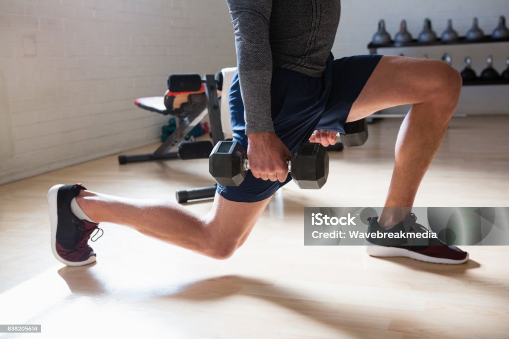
(1) I'm checking: the dumbbell weight plate at [310, 166] further than 5ft from the camera? True or false?
Solution: True.
(2) I'm checking: the black hexagonal dumbbell at [298, 166] further than 9ft from the camera? True or false?
Solution: False.
(3) I'm checking: the navy blue shorts at [299, 112] further than 11ft from the camera? True or false?
Solution: False.
(4) I'm checking: the black and white sneaker at [412, 245] further than 4ft from the camera? True or false?
Solution: True.
(5) I'm checking: the spot at pixel [84, 276] further than 12ft from the camera? True or false?
Solution: False.
